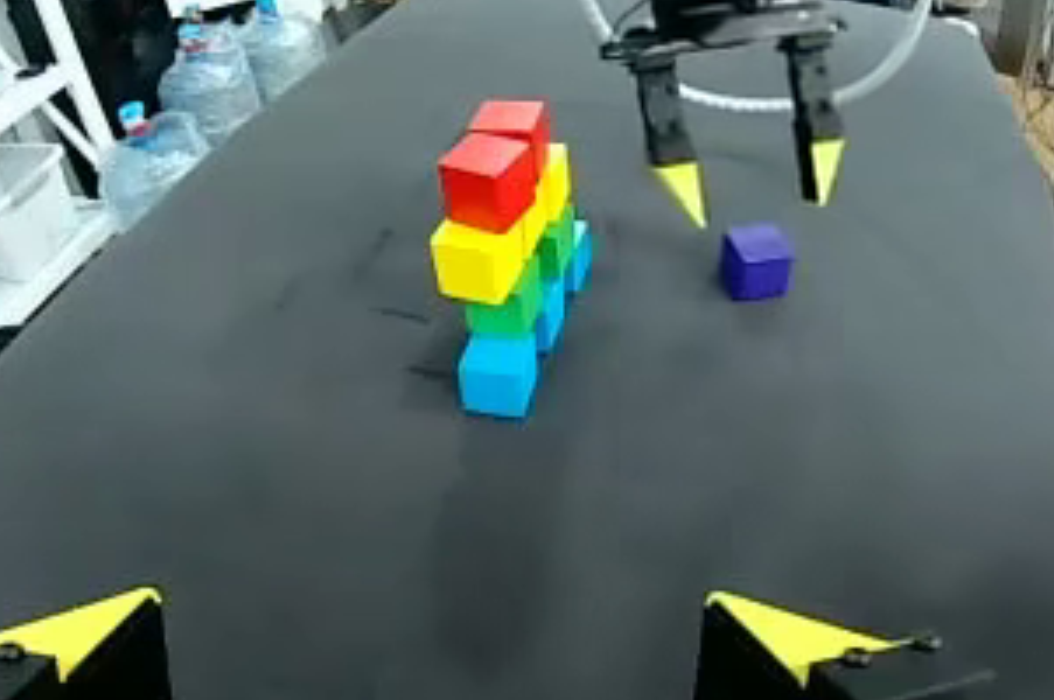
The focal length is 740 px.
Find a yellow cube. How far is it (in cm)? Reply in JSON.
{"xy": [477, 264], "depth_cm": 31.4}
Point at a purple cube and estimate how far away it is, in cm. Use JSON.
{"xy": [758, 257], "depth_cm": 36.8}
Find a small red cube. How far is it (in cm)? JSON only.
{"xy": [502, 117], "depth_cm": 33.0}
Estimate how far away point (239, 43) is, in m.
1.940
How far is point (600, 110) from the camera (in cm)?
56.8
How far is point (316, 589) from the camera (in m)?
0.303
